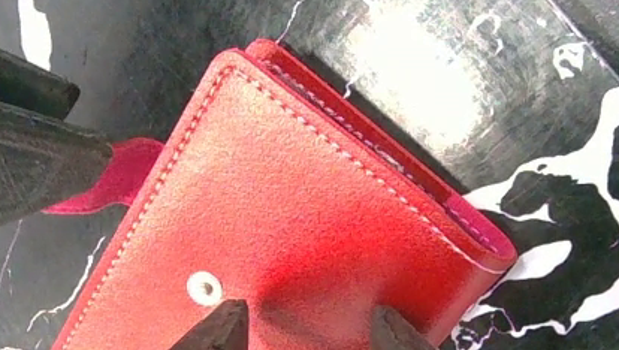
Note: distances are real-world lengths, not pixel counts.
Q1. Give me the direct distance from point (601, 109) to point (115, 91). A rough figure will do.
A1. ~12 centimetres

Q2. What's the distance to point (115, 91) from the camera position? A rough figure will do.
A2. ~18 centimetres

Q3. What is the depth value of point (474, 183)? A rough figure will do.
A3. ~14 centimetres

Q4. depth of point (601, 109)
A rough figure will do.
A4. ~13 centimetres

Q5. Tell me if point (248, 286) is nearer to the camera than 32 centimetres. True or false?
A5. True

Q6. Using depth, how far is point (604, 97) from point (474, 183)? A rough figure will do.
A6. ~3 centimetres

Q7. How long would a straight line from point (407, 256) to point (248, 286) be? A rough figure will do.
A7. ~4 centimetres

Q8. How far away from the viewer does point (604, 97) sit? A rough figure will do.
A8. ~13 centimetres

